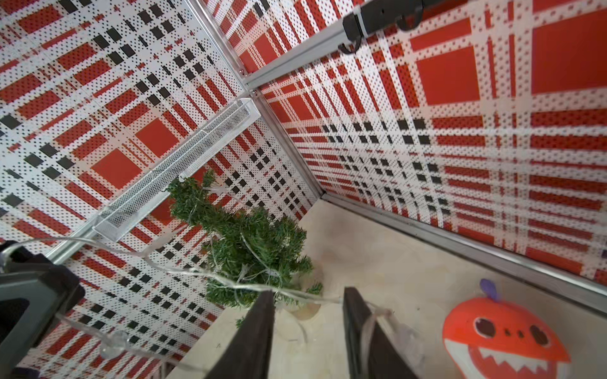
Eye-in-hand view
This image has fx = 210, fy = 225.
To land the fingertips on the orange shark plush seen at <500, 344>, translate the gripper 25 cm right, 20 cm down and 10 cm forward.
